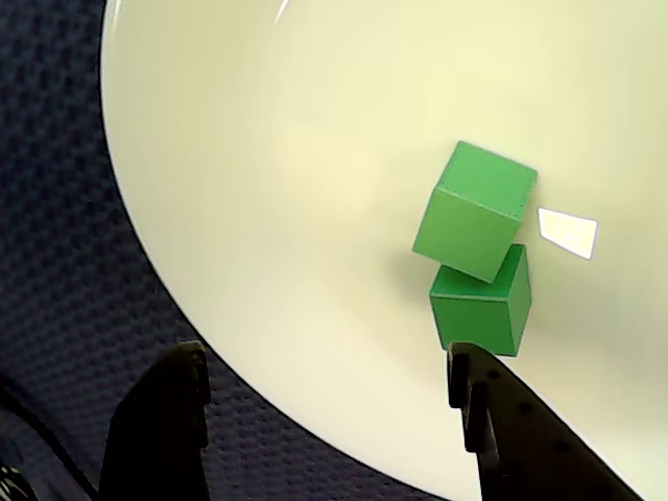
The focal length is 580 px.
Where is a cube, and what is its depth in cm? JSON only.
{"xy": [478, 200], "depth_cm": 13.5}
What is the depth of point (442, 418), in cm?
19.7
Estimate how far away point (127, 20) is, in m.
0.12
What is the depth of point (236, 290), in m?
0.19
